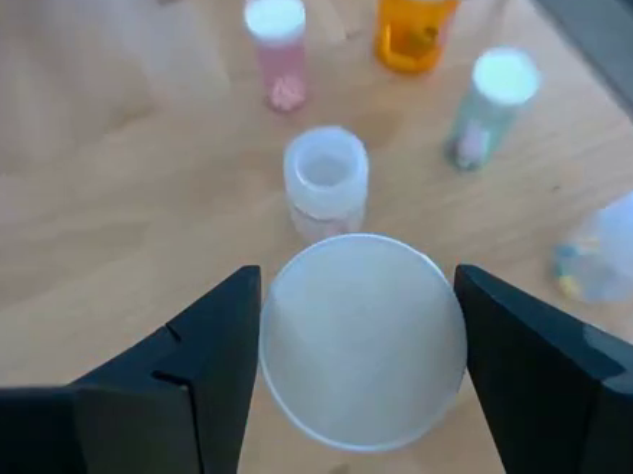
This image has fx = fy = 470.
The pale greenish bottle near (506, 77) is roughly 2.3 centimetres across.
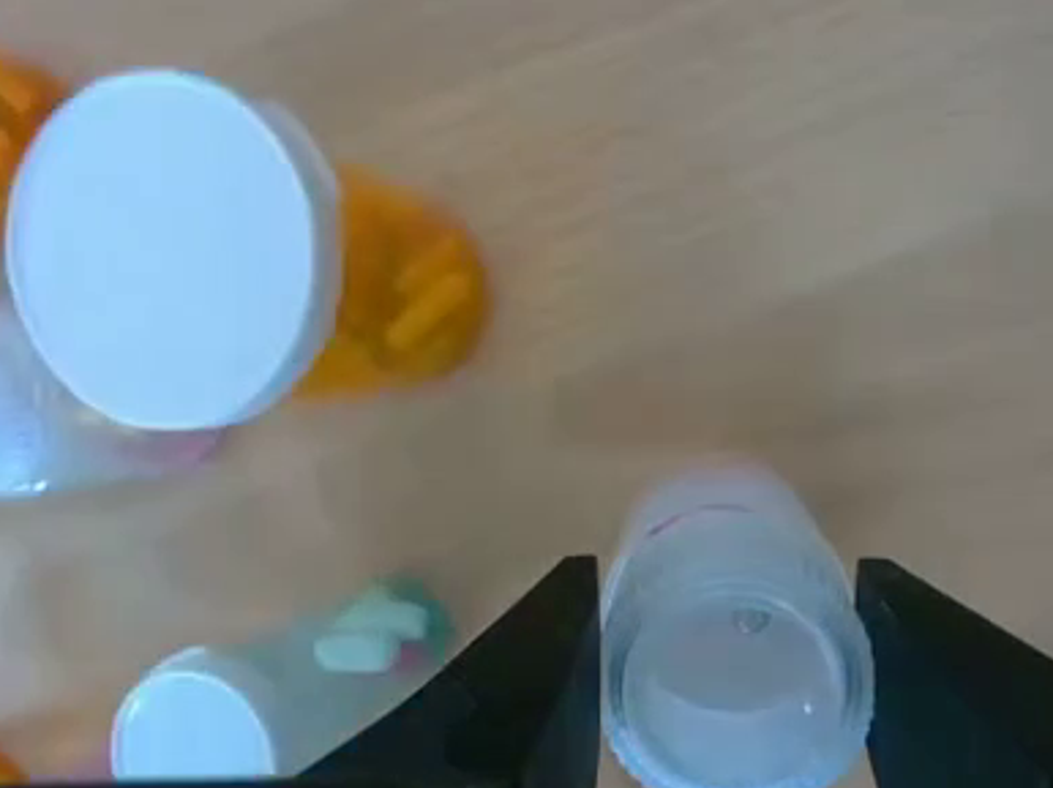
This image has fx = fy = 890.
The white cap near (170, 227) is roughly 4.3 centimetres across.
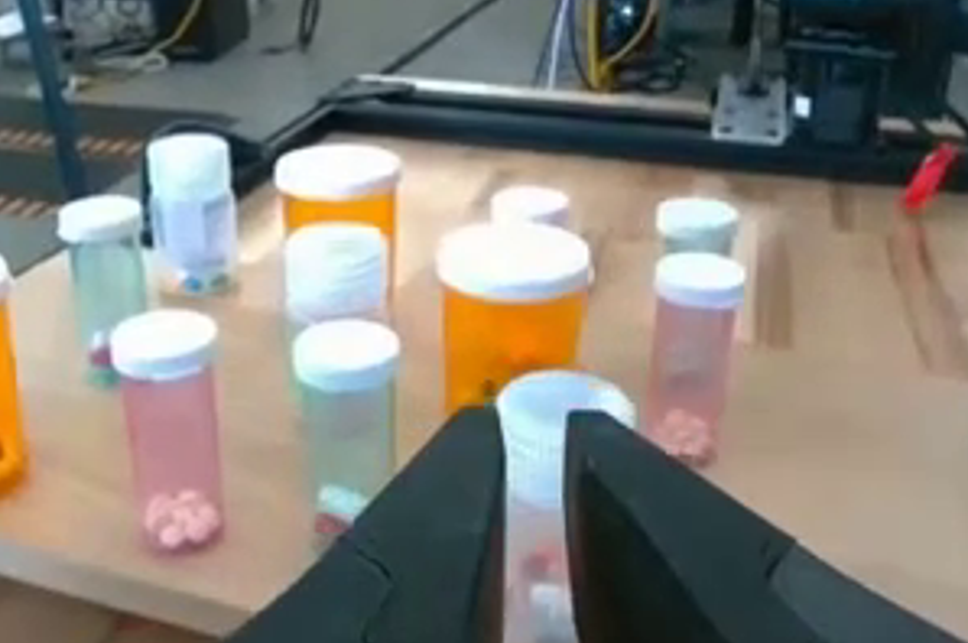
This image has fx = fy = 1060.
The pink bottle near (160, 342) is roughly 2.5 centimetres across.
